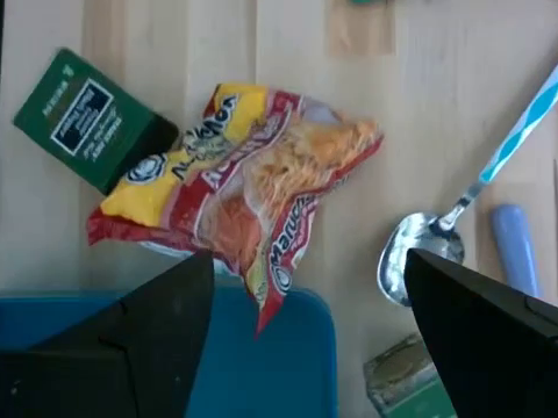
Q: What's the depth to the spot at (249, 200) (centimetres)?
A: I'd say 15.6 cm.
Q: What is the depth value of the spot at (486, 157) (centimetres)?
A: Maybe 22.0 cm.
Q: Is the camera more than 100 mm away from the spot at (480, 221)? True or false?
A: true
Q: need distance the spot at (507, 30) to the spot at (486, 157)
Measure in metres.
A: Somewhere around 0.077 m.
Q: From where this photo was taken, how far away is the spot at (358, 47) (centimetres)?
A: 23.5 cm.
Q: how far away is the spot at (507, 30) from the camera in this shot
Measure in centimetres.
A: Estimated at 22.1 cm.
